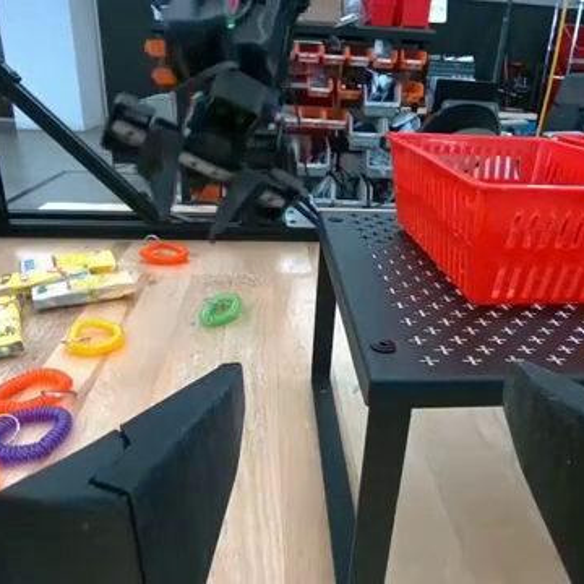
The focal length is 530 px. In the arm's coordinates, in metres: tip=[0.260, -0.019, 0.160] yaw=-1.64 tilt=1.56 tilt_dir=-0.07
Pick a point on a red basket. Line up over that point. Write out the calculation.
Red basket: at (549, 221)
Spot straight below the gripper: below the picture
Gap right in the picture ≈ 0.079 m
Gap up in the picture ≈ 0.109 m
Picture right, in the arm's axes = (cos(yaw), sin(yaw)) = (cos(-1.64), sin(-1.64)) = (-0.069, -0.998)
Picture up, in the arm's axes = (-sin(yaw), cos(yaw)) = (0.998, -0.069)
Move = gap right × picture right + gap up × picture up = 0.079 × (-0.069, -0.998) + 0.109 × (0.998, -0.069) = (0.103, -0.086) m
New position = tip + move = (0.260, -0.019) + (0.103, -0.086) = (0.363, -0.105) m
Distance to move = √(0.103² + (-0.086)²) = 0.134 m
Lined up before the move (within 0.02 m)? 0.134 ≥ 0.02, so no
